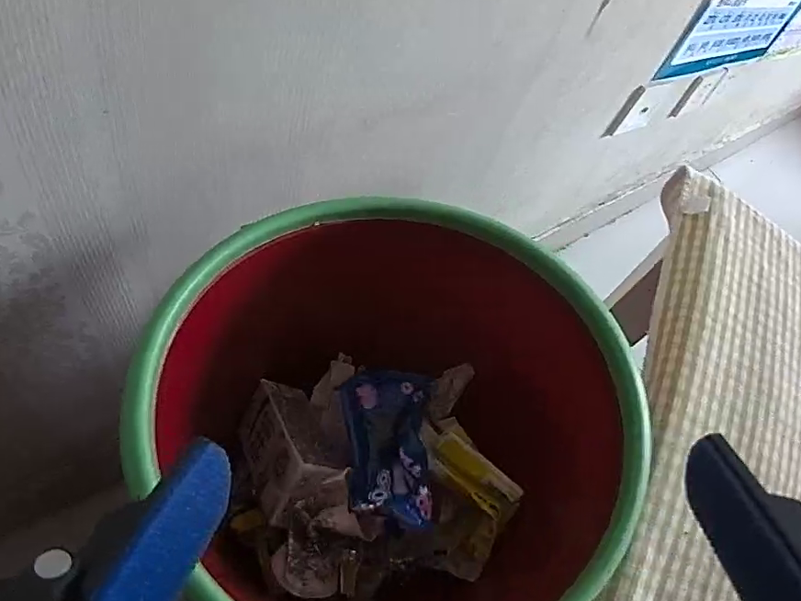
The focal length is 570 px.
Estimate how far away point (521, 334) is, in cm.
33.2
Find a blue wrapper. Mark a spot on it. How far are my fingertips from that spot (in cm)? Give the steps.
Where the fingertips would meet: pixel (458, 428), depth ≈ 13.1 cm
Blue wrapper: pixel (383, 408), depth ≈ 33.8 cm
Ahead = object depth − fingertip depth = 33.8 − 13.1 = 20.7 cm
Right of the fingertips ≈ -4.6 cm
Down from the fingertips ≈ 4.3 cm
Distance = √(ahead² + right² + down²) = √(20.7² + (-4.6)² + 4.3²) = 21.6 cm
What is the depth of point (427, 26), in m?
0.328
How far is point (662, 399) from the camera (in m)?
0.326
